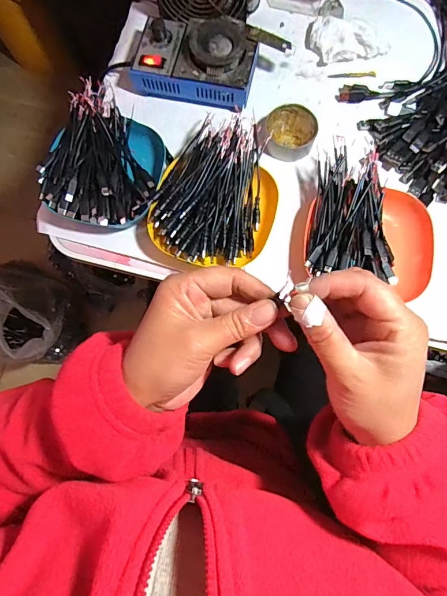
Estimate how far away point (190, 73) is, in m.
0.47
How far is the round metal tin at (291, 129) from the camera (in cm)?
48.7
